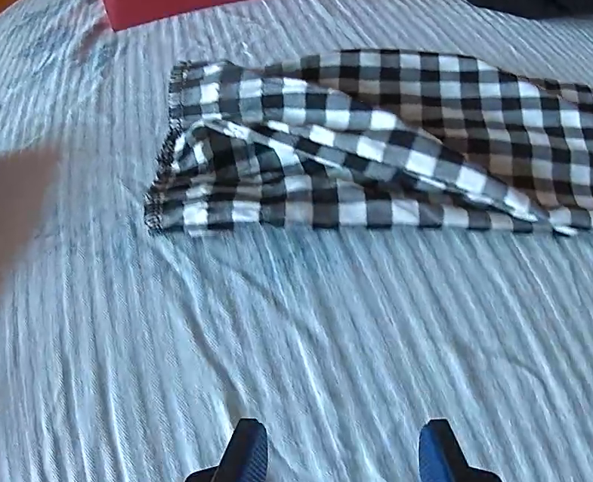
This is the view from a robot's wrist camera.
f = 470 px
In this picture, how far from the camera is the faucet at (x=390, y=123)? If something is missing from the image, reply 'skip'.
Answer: skip
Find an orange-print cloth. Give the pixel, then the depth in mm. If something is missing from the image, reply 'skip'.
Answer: skip
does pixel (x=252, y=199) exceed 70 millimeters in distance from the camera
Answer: Yes.
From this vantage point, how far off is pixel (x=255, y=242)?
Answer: 192 millimeters.
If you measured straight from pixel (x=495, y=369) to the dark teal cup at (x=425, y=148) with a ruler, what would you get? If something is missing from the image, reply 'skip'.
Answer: skip
